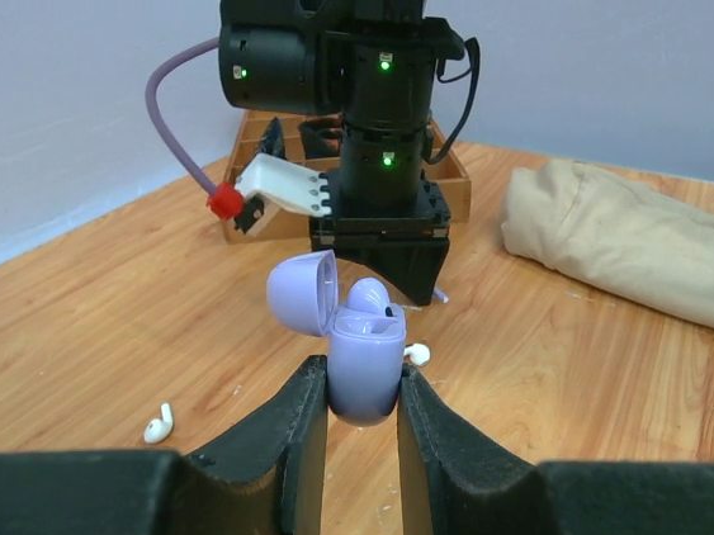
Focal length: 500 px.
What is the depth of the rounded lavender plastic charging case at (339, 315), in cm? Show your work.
True size ≈ 4.6 cm
Endpoints: (303, 255), (394, 405)
Apparent size = sqrt((394 - 303)^2 + (405 - 255)^2) = 175 px
Depth = focal length * true size / apparent size = 500 * 4.6 / 175 = 13.1 cm
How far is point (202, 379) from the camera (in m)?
0.371
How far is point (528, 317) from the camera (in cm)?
40.6
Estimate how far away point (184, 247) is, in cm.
52.5
